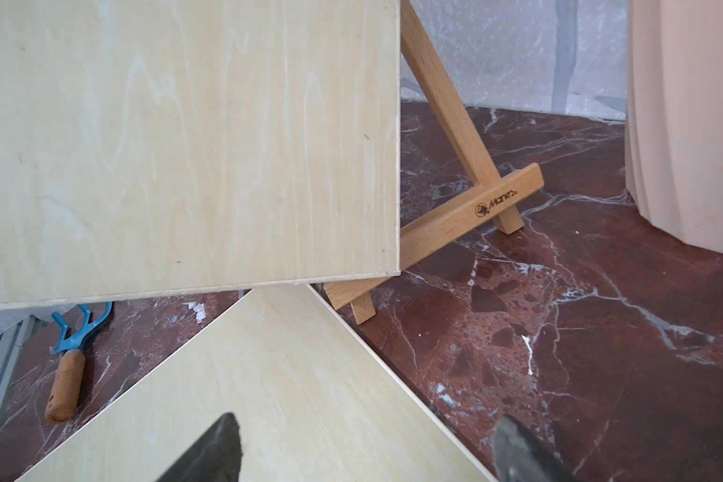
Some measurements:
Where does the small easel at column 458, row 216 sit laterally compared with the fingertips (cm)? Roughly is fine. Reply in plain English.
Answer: Seen from the wrist camera, the small easel at column 458, row 216 is offset from the fingertips by 7 centimetres to the right.
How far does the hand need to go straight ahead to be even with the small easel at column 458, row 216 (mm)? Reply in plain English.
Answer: Moving straight along its axis, the tool tip reaches the level of the small easel at column 458, row 216 after 169 millimetres.
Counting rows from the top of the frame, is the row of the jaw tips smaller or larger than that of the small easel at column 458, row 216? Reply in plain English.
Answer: The row number is larger for the jaw tips.
